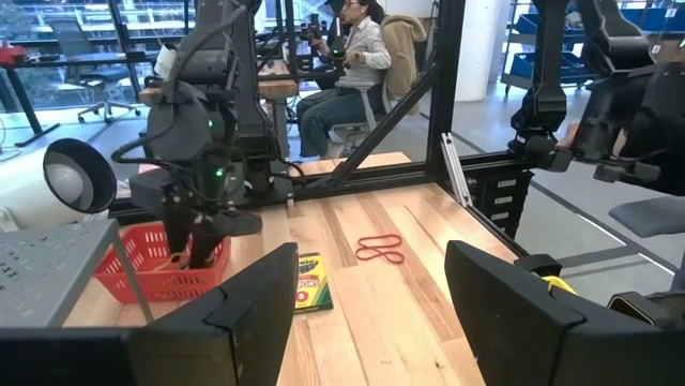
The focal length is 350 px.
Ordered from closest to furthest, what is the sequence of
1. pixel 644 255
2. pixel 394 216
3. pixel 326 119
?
pixel 394 216 → pixel 644 255 → pixel 326 119

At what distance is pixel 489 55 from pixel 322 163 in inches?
147.55

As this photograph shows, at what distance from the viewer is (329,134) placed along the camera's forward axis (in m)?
2.469

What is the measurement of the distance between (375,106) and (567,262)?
146.5 cm

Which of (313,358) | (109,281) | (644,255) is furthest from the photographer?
(644,255)

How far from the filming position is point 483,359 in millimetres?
84

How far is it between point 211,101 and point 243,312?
1.200 feet

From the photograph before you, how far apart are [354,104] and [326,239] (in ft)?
6.336

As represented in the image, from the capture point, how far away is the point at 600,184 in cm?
253.1

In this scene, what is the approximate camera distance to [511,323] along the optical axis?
2.86 inches

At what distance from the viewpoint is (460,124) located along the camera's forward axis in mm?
3564

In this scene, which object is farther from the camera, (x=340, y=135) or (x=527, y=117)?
(x=340, y=135)

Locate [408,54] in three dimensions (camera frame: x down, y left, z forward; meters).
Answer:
(-0.854, -0.382, 2.077)

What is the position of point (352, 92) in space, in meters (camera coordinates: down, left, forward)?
(-0.702, -0.053, 2.352)

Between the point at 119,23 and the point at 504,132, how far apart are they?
3.986m

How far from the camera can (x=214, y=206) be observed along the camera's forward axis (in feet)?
1.309

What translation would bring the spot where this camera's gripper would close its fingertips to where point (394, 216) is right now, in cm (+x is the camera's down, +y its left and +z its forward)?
(1.6, -7.9, 51.4)

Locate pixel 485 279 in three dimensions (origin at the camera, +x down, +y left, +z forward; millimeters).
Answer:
(20, -33, 82)

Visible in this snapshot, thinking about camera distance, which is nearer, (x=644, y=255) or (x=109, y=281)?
(x=109, y=281)

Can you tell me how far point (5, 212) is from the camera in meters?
0.439

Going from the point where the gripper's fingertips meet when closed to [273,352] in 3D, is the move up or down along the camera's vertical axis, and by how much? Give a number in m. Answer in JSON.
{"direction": "down", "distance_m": 0.017}

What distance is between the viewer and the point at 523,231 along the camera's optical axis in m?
2.047

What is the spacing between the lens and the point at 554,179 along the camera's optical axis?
8.622 ft

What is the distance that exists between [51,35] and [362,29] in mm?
3349

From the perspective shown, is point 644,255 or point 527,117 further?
point 644,255

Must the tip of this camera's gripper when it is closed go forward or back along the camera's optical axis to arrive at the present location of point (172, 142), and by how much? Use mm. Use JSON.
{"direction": "forward", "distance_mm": 235}

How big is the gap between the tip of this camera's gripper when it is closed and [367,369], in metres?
0.294
